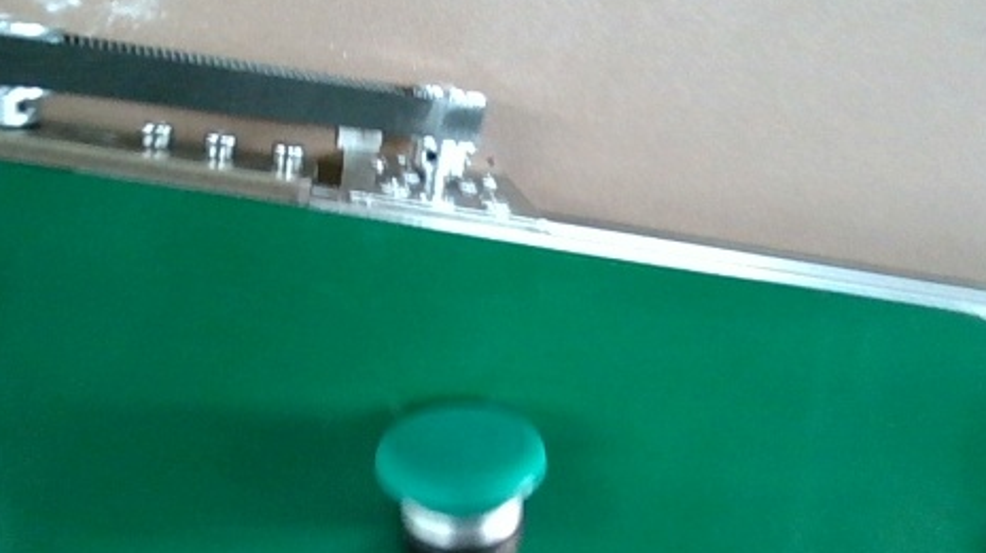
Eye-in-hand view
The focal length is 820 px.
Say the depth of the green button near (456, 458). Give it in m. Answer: 0.198 m
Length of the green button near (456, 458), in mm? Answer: 42 mm
